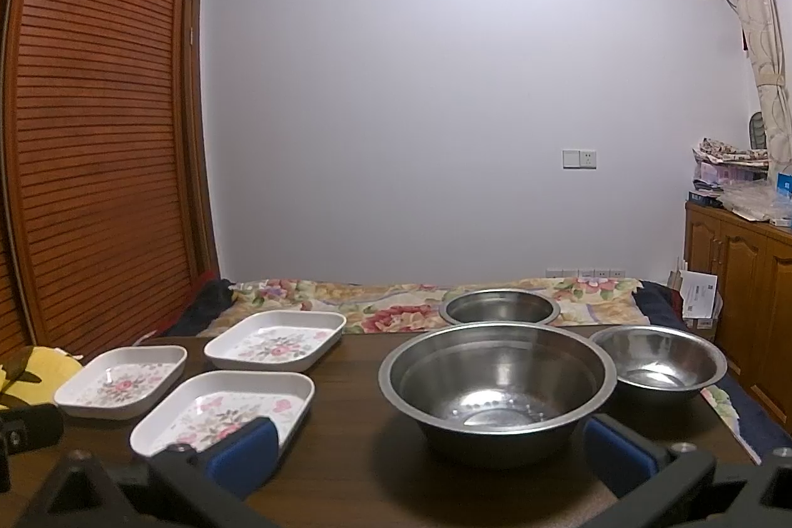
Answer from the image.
> Someone sharing the camera's viewpoint is told to glance toward the smaller bowl at [662, 365]. With 12 o'clock straight ahead, should they glance nearer 3 o'clock or 9 o'clock?
3 o'clock
> To put the smaller bowl at [662, 365] at the image centre by turning the camera, should the camera turn left or right?
Right
